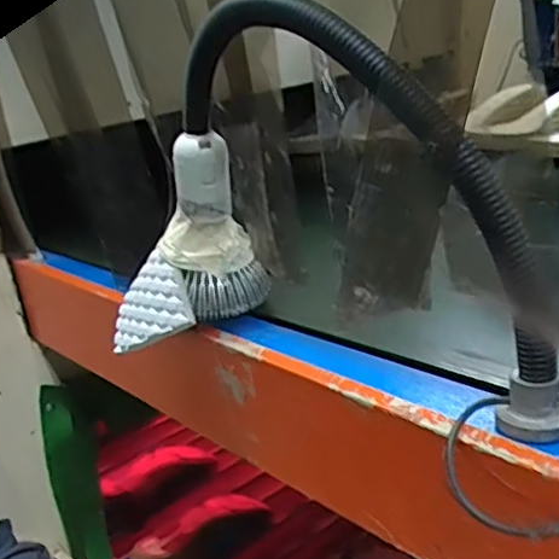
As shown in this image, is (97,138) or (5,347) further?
(5,347)

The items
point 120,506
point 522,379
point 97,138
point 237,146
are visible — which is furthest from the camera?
point 120,506

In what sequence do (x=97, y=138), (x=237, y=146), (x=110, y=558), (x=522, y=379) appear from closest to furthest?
(x=522, y=379) < (x=237, y=146) < (x=97, y=138) < (x=110, y=558)

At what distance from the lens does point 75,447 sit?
0.92 metres

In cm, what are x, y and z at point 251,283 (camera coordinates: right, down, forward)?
(-2.0, 0.3, 51.5)

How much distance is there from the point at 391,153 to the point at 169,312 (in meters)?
0.25

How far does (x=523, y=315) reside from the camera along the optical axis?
0.34 meters

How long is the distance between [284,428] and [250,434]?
3.1 centimetres

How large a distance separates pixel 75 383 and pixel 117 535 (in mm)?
389

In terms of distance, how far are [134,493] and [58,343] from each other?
1.353ft

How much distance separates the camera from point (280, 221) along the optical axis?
0.45 m

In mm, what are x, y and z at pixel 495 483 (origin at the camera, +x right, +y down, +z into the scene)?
(102, 97, 333)

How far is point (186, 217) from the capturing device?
1.635 ft

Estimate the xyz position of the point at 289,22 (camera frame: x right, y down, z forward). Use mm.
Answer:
(5, -133, 374)

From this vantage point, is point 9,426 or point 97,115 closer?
point 97,115

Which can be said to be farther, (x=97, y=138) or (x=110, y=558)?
(x=110, y=558)

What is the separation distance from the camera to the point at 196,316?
0.50 metres

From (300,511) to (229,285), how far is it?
0.78 metres

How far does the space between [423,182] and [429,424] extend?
12.9 cm

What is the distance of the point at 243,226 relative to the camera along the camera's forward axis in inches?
20.17

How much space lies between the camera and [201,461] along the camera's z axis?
49.72 inches

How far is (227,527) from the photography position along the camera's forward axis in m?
1.05

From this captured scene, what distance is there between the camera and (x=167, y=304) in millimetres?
498
